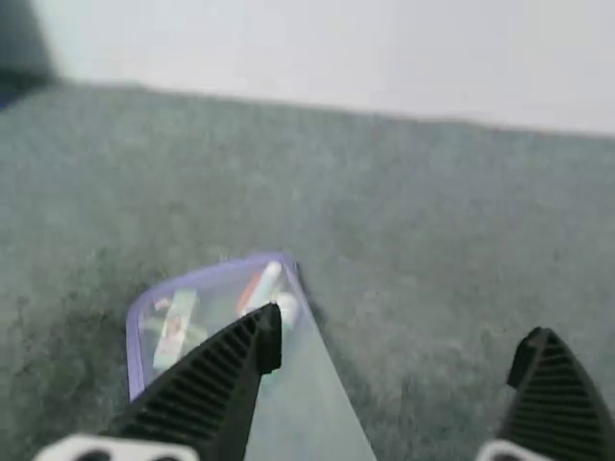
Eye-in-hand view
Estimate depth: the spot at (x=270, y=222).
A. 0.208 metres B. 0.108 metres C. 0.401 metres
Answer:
C.
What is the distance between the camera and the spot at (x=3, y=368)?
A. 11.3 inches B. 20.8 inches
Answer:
A.
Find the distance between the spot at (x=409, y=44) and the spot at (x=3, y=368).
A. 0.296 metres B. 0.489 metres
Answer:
B.
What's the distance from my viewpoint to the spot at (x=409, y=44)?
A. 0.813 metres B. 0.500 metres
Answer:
B.
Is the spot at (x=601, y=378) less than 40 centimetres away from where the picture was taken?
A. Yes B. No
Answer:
A.
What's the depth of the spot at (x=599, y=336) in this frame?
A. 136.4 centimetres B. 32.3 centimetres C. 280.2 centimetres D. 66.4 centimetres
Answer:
B.
